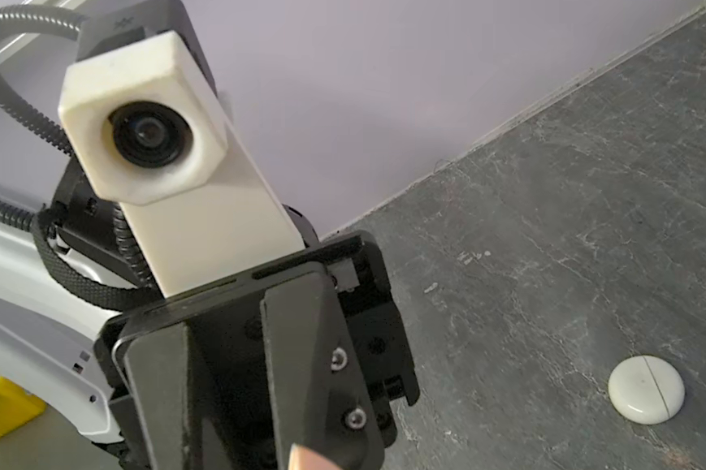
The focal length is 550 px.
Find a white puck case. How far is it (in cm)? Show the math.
Position in the image: (647, 389)
Edge pixels: (647, 355), (647, 424)
Span in the image = 424 - 355 = 69 px
Actual span: about 4.9 cm
Distance from the camera = focal length * actual span / span in the image = 550 * 4.9 / 69 = 39.1 cm
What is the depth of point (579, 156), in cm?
60.5
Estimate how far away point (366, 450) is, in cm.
16.9
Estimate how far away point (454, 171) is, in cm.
69.4
